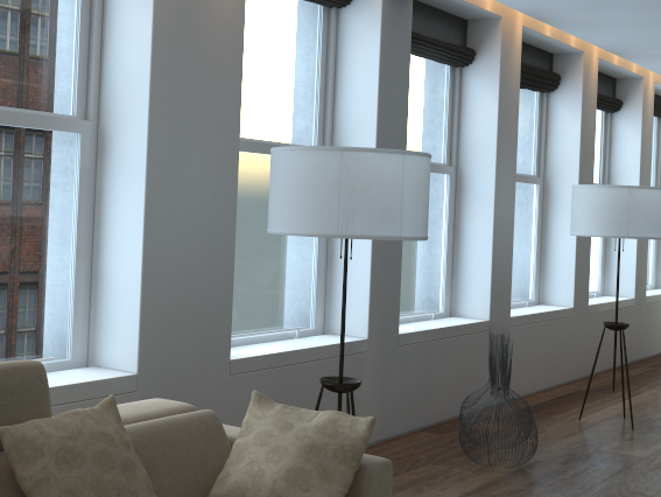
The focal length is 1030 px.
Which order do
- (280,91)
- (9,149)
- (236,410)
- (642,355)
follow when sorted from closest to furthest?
(9,149)
(236,410)
(280,91)
(642,355)

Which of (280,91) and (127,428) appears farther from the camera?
(280,91)

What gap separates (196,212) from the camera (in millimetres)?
5036

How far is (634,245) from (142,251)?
7602 mm

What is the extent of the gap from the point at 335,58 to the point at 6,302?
9.74ft

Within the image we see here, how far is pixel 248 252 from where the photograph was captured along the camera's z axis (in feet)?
19.6

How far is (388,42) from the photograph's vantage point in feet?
21.4

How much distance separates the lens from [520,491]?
572 cm

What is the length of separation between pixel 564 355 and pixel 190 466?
634 cm

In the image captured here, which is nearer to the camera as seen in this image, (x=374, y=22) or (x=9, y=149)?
(x=9, y=149)

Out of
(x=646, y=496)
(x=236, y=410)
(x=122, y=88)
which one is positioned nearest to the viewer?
(x=122, y=88)

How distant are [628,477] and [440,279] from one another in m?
2.34

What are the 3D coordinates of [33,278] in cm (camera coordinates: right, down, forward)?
(-135, 14, 461)

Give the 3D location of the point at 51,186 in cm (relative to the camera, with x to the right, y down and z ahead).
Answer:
(-128, -29, 467)

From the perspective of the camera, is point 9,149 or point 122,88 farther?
point 122,88

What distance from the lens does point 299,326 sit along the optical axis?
646 centimetres

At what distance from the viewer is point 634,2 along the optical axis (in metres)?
7.30

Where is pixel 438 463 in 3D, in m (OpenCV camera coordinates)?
(0.63, 1.27, 6.24)

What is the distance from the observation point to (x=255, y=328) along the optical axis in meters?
6.08

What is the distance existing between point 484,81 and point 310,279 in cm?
250

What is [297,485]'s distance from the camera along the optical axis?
355 centimetres

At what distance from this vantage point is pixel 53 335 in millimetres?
4734

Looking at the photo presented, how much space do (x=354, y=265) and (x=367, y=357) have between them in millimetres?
579
